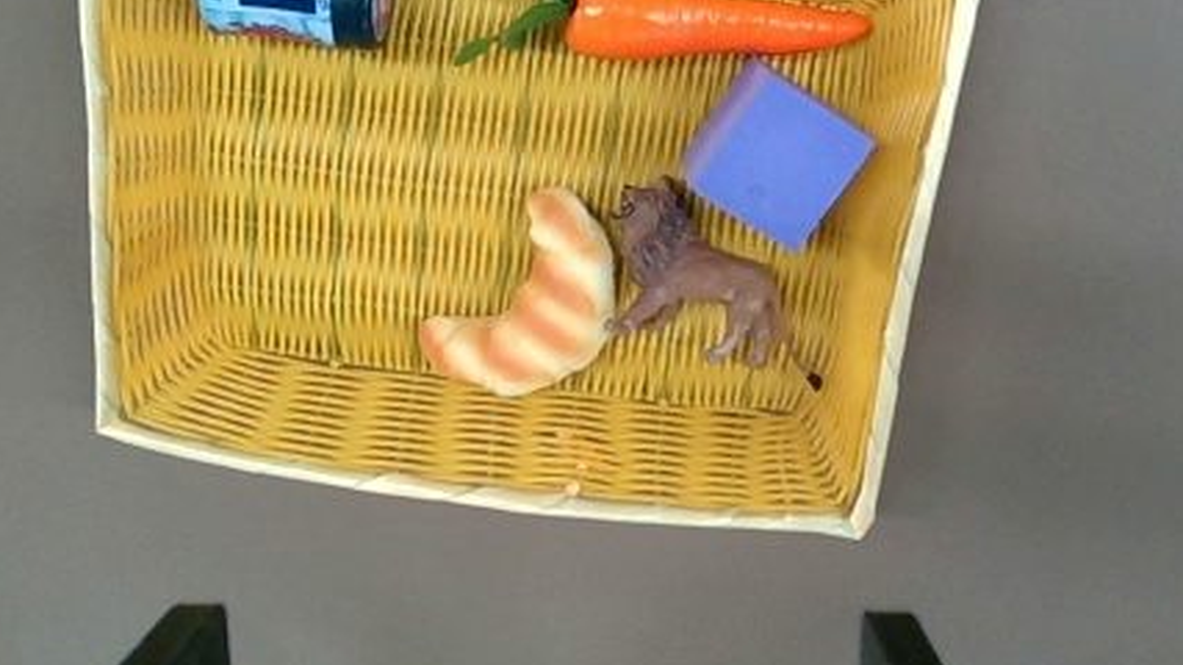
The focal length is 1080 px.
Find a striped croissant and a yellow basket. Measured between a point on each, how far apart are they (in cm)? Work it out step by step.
Striped croissant: pixel (549, 336), depth ≈ 52.5 cm
Yellow basket: pixel (297, 200), depth ≈ 54.9 cm
Gap in the image plane ≈ 14.7 cm
Depth gap = 54.9 − 52.5 = 2.4 cm
Straight-line distance = √(gap in the image plane² + depth gap²) = √(14.7² + 2.4²) = 14.9 cm
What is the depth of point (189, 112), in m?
0.529
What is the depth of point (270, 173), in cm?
54.6
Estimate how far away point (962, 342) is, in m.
0.561
